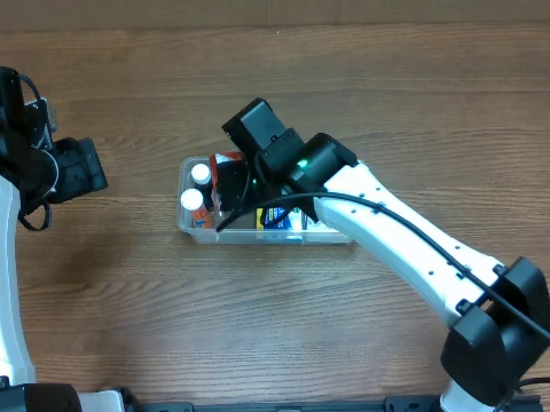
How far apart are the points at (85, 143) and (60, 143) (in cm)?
3.4
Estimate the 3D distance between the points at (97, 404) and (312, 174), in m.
0.367
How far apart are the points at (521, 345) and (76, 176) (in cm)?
50.8
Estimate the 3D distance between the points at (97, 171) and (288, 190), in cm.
25.4
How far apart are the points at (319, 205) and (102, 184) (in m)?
0.281
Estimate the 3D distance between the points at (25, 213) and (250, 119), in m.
0.311
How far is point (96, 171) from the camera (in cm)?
64.7
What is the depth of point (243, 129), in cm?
59.8
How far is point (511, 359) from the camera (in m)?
0.462
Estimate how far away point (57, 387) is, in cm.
44.3
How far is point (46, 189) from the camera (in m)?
0.594
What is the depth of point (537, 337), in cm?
46.0
